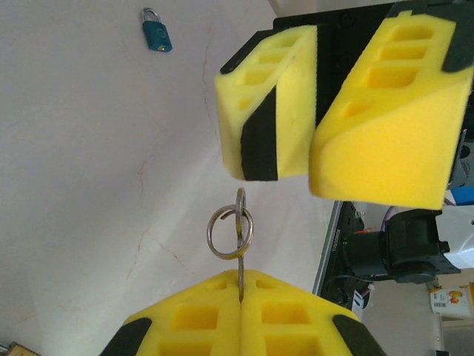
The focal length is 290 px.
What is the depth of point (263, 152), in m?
0.080
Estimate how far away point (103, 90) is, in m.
0.233
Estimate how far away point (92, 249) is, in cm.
19.8
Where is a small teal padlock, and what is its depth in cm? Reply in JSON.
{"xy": [155, 35], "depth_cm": 27.6}
